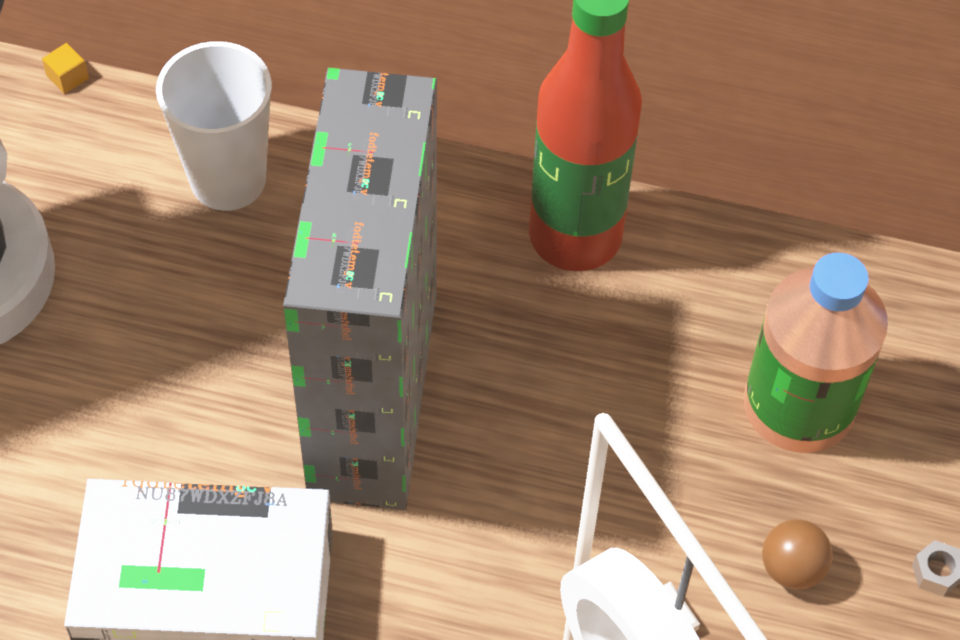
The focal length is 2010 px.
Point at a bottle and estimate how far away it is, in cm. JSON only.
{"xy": [815, 355], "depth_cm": 111.7}
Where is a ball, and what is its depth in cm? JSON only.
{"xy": [797, 554], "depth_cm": 112.8}
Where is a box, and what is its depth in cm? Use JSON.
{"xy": [365, 285], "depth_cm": 100.1}
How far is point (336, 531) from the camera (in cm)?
117.2
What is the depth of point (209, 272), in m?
1.262
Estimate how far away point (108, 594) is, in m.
1.092
